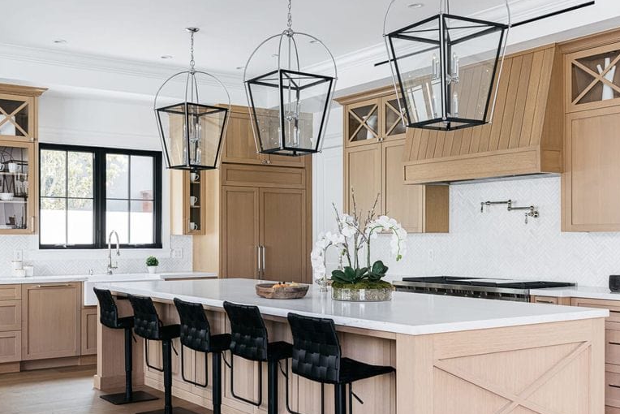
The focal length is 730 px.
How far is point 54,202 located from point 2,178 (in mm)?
788

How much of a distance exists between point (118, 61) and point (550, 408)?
5.21 m

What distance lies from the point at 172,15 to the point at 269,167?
2834mm

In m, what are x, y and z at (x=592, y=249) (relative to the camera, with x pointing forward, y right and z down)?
(5.81, 2.23, 0.34)

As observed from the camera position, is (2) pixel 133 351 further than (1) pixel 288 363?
Yes

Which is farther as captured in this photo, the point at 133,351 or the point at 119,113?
the point at 119,113

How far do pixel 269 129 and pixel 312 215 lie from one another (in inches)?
167

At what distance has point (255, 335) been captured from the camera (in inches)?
156

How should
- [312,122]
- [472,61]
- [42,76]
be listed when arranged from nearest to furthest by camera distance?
[472,61], [312,122], [42,76]

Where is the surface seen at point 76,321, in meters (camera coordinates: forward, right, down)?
(6.94, -2.27, 1.11)

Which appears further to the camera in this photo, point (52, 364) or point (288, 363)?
point (52, 364)

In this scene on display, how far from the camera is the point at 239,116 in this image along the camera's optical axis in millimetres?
8063

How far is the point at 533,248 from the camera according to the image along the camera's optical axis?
20.4ft

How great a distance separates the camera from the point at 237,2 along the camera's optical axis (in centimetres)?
537

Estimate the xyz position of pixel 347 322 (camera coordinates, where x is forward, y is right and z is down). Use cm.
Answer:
(340, 18, 54)

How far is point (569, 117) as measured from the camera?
5721mm

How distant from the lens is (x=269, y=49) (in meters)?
6.74

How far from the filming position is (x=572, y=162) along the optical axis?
571 centimetres

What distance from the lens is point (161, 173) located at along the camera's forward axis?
8275mm

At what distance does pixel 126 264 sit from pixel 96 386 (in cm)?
213

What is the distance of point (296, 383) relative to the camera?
4409 mm

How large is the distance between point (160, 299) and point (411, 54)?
314cm

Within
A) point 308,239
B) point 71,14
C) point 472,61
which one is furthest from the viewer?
point 308,239
